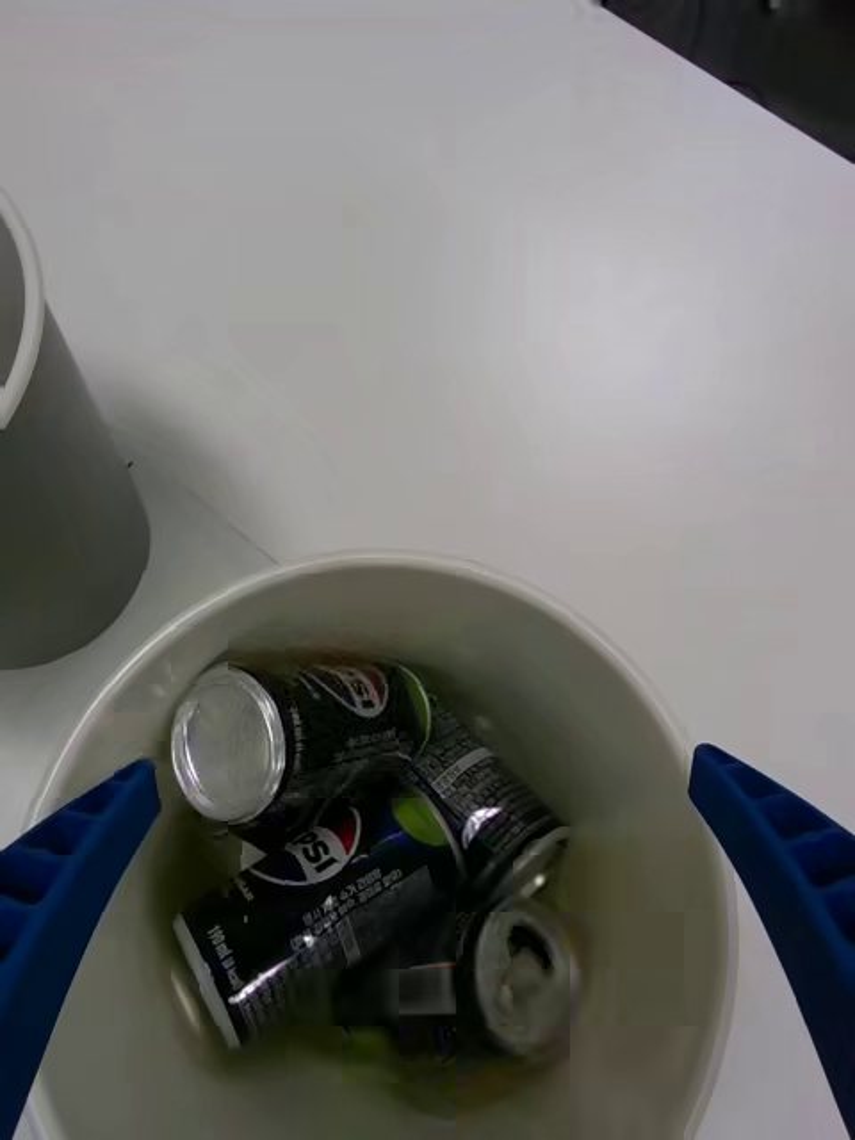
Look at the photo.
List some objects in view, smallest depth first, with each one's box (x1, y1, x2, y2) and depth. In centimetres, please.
- white bucket: [30, 556, 736, 1140], 24.2 cm
- black pepsi can: [171, 661, 429, 851], 24.5 cm
- black pepsi can: [175, 770, 461, 1047], 24.7 cm
- black pepsi can: [337, 898, 582, 1074], 26.4 cm
- black pepsi can: [408, 702, 570, 903], 29.4 cm
- gray bin: [0, 192, 150, 668], 33.5 cm

